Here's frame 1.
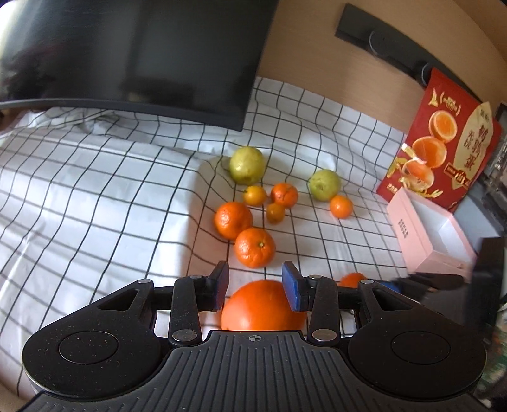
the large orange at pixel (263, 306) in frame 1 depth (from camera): 18cm
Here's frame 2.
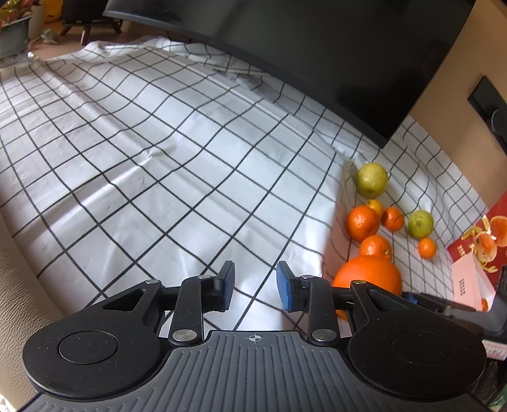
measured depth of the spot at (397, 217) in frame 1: 43cm
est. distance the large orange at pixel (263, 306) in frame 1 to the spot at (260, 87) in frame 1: 42cm
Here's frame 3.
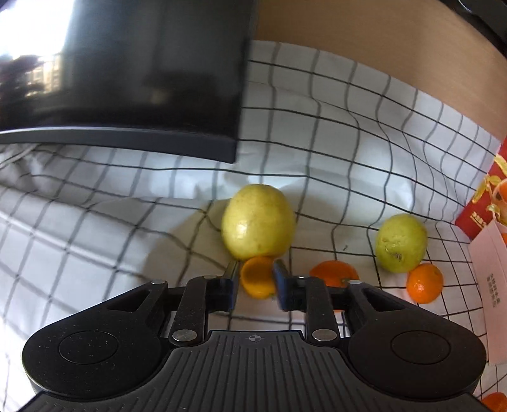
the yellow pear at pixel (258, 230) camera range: 18cm
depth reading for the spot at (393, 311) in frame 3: 7cm
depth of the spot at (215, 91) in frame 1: 32cm
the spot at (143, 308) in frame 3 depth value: 7cm
